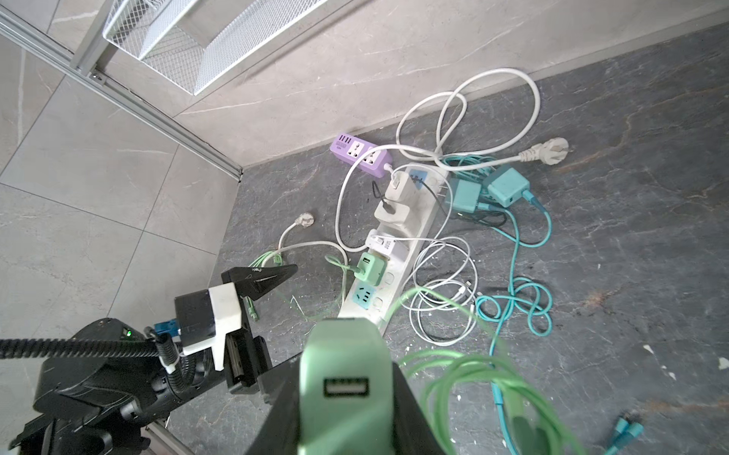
Q1. What's the depth to the plug at (346, 393)?
A1. Approximately 6.9 cm

Q2. What's the depth to the surface at (496, 129)?
A2. Approximately 43.5 cm

Q3. What's the depth to the surface at (204, 45)?
A3. Approximately 53.9 cm

Q4. What's the depth to the surface at (355, 221)?
A4. Approximately 53.1 cm

Q5. What's the depth to the surface at (637, 278)?
A5. Approximately 28.6 cm

Q6. What's the depth to the surface at (261, 416)?
A6. Approximately 49.1 cm

